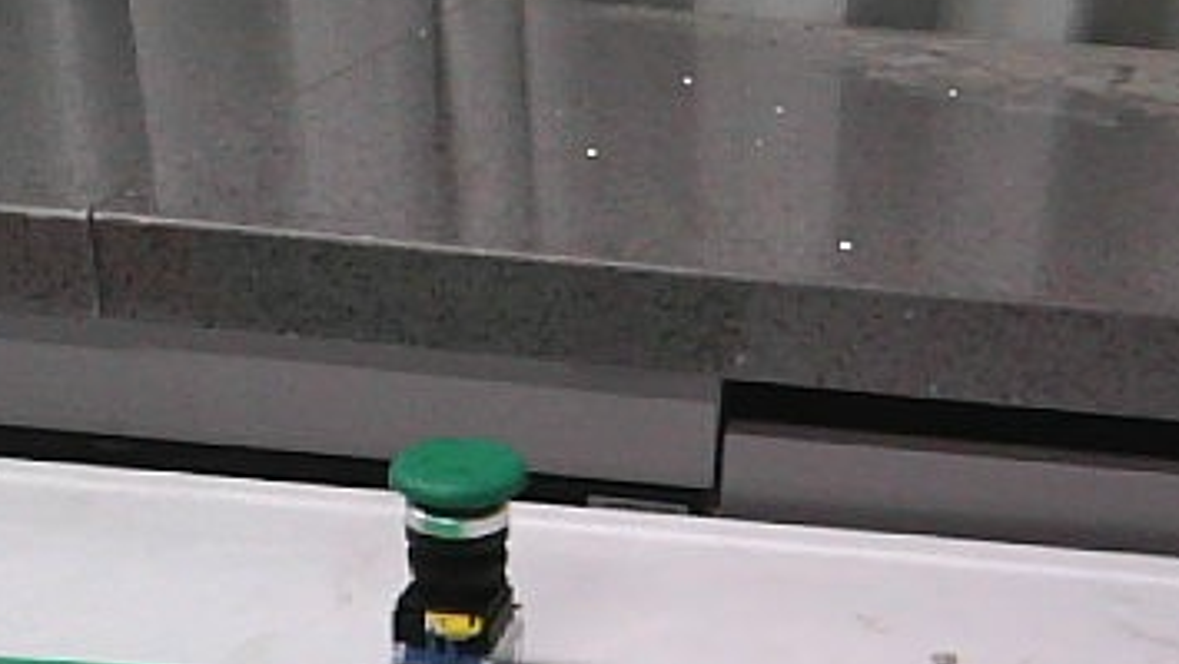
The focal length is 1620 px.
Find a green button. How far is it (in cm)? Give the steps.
Pixel: (450, 473)
Edge pixels: (390, 476), (526, 476)
Apparent span = 526 − 390 = 136 px
Physical span ≈ 3.8 cm
Distance from the camera = focal length × physical span ÷ apparent span = 1620 × 3.8 ÷ 136 = 45.3 cm
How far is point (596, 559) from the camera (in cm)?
59.1
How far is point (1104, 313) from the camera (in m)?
0.580
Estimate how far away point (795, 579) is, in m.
0.588
